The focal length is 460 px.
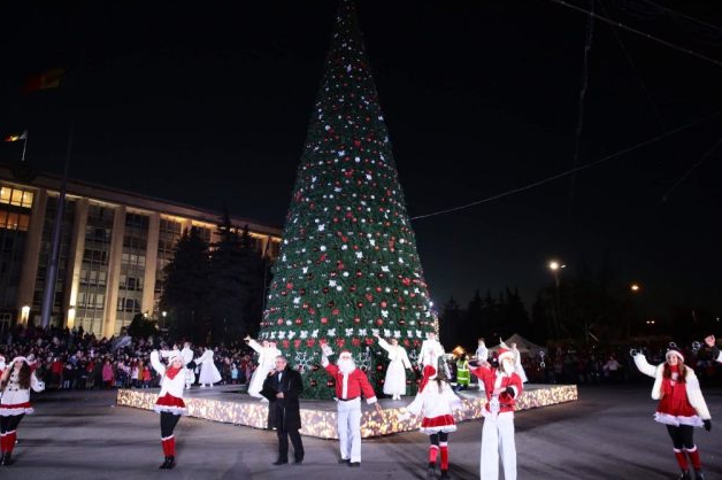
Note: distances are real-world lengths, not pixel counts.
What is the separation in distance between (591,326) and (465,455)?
47.1m

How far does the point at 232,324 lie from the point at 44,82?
25.0 meters

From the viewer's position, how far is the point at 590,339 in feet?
178

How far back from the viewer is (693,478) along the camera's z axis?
701cm

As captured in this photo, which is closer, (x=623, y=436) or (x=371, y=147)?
(x=623, y=436)

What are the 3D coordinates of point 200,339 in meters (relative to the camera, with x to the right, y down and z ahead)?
(-15.91, 9.85, 46.03)

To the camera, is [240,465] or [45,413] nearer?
[240,465]

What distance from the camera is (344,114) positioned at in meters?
15.6

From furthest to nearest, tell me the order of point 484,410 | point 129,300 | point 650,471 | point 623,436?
1. point 129,300
2. point 623,436
3. point 650,471
4. point 484,410

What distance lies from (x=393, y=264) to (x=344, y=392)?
6.83 meters

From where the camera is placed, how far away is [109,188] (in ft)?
207

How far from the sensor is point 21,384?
8296 millimetres

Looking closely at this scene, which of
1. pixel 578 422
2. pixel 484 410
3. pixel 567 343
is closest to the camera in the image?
pixel 484 410

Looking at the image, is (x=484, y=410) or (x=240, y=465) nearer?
(x=484, y=410)

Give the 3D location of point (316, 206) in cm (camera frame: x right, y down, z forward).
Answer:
(-141, -109, 1482)

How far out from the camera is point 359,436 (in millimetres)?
7857

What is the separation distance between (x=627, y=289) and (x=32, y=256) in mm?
66933

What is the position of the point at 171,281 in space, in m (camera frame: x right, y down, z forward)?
(-19.85, 4.39, 48.70)

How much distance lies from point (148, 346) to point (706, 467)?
30.7 metres

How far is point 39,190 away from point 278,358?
206 feet

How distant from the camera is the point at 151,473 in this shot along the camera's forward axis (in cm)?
727

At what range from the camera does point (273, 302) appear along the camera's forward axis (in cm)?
1472

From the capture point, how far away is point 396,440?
1001 centimetres
